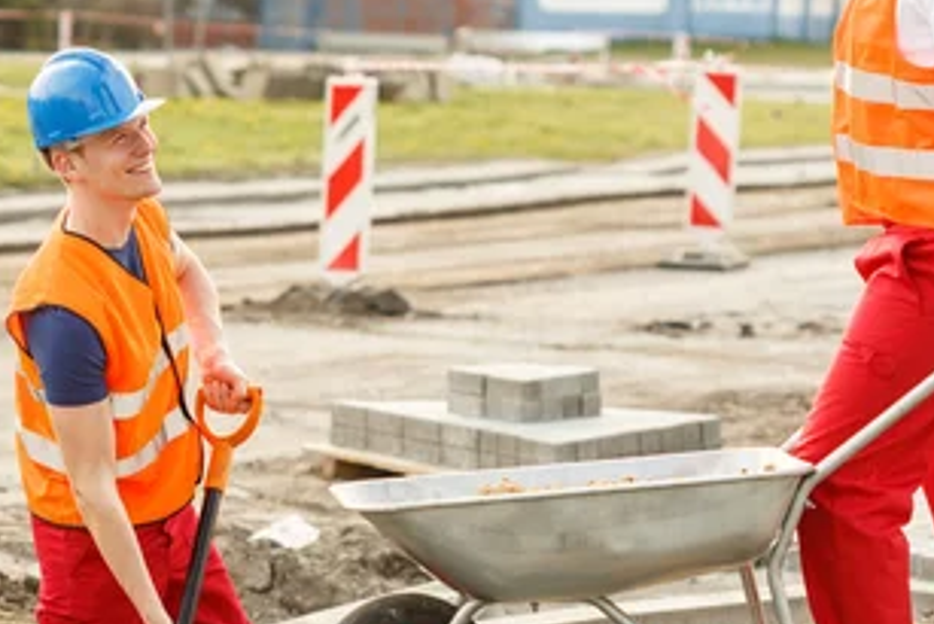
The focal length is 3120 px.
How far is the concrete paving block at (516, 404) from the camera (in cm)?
1074.2
